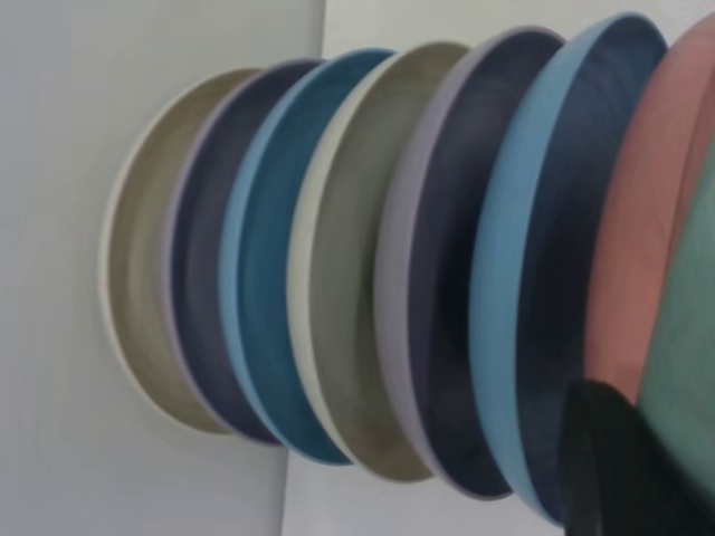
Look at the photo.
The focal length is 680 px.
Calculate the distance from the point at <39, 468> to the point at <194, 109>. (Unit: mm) 233
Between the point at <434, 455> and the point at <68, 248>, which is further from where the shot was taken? point at <68, 248>
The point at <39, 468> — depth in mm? 411
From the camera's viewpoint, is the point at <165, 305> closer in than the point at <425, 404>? no
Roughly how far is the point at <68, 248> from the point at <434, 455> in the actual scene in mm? 266
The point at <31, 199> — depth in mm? 384
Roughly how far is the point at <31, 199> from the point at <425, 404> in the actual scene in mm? 267
